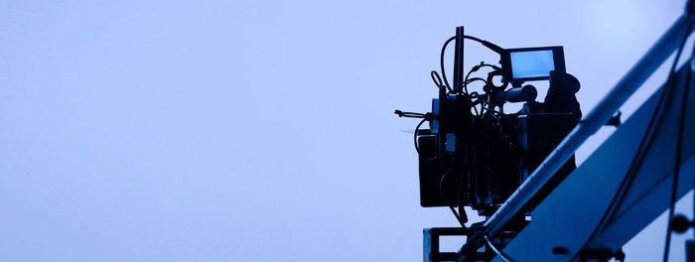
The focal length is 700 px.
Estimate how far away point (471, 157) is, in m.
1.58
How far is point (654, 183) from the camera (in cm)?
103.9
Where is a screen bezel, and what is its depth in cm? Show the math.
Position in the image: (555, 61)
Endpoints: (502, 66), (564, 58)
Apparent span = sqrt((564 - 502)**2 + (66 - 58)**2) = 63 px
Actual span ~ 14.7 cm
Depth = focal length * actual span / apparent span = 700 * 14.7 / 63 = 163.3 cm
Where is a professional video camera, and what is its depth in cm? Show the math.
Position in the image: (490, 134)
Endpoints: (425, 205), (562, 49)
Apparent span = sqrt((562 - 425)**2 + (205 - 49)**2) = 208 px
Actual span ~ 46.4 cm
Depth = focal length * actual span / apparent span = 700 * 46.4 / 208 = 156.2 cm
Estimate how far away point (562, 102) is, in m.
1.56
